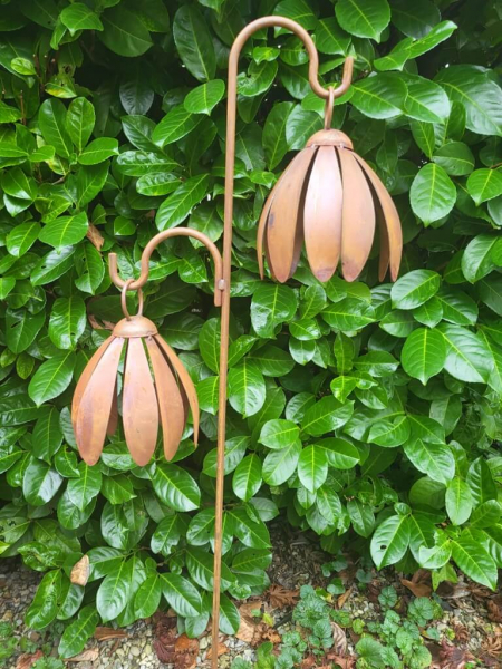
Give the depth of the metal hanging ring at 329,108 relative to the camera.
The depth is 77.6 cm.
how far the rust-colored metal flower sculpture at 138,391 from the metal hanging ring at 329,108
About 49.2 cm.
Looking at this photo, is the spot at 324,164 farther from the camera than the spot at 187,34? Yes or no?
no
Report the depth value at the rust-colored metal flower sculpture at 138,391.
78.9 cm, roughly.
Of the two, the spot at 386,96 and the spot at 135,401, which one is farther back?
That's the spot at 386,96.
